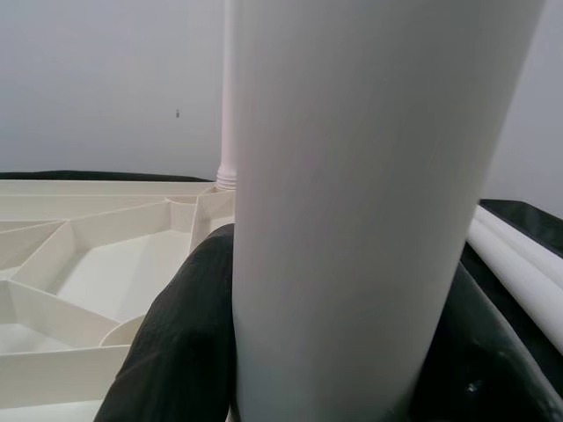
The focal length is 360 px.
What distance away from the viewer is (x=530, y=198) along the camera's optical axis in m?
0.514

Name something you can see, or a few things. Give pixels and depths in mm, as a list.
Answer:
- leg (352, 176): 54 mm

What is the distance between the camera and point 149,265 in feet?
1.016

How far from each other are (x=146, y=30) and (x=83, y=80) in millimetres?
127

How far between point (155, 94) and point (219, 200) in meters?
0.235

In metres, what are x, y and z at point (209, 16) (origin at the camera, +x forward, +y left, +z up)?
(0.490, 0.095, 0.265)

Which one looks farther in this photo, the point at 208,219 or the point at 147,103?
the point at 147,103

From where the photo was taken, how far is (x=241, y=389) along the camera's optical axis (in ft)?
0.206

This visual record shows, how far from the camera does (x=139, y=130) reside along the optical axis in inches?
21.66

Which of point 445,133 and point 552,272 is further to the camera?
point 552,272

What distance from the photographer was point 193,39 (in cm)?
50.3

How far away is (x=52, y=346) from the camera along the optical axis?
0.701 feet

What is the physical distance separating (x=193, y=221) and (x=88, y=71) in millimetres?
327

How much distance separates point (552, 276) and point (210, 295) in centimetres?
30.2

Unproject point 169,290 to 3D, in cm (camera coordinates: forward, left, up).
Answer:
(6.4, 2.0, -1.5)

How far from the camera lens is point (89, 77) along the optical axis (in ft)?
1.750

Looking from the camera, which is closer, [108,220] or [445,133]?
[445,133]

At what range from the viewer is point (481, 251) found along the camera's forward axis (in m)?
0.323
